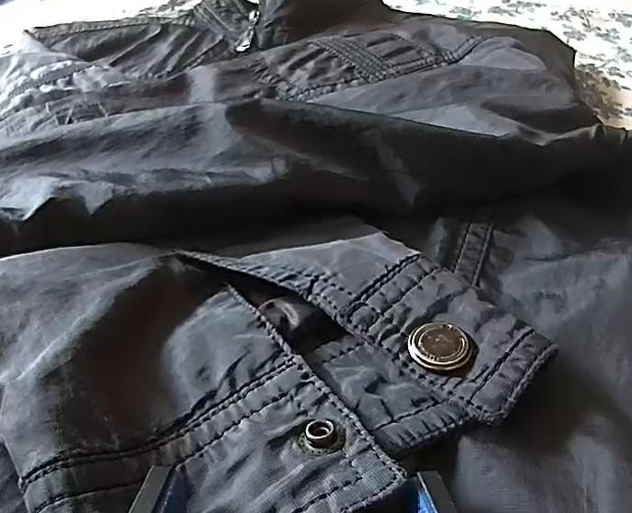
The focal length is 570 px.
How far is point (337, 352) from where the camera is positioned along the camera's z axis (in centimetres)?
15.0

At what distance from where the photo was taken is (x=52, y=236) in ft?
0.594

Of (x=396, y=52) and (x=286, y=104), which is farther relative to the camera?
(x=396, y=52)

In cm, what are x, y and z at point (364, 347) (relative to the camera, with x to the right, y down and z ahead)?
(1.3, 2.4, 15.1)

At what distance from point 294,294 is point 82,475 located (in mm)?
81

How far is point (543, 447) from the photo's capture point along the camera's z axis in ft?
0.393

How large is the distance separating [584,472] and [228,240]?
0.131m

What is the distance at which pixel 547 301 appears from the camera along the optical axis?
16.2 cm

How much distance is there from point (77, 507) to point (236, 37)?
0.418 meters

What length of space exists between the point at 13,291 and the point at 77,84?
0.243 m

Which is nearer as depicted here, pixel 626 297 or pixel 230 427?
pixel 230 427

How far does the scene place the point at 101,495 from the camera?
105 mm

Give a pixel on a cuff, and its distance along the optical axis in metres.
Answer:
(401, 361), 0.142 metres

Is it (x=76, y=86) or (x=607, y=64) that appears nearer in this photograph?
(x=76, y=86)

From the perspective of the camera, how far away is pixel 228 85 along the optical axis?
0.978 feet

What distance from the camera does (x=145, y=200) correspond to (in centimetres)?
19.0

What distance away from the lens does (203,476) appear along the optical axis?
0.371ft

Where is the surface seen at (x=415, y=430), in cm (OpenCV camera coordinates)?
(2.3, 4.0, 12.7)
